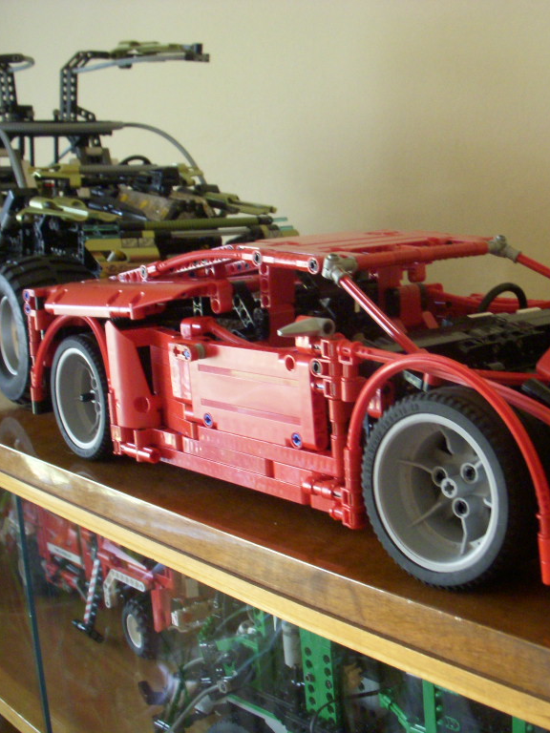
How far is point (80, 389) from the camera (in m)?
0.588
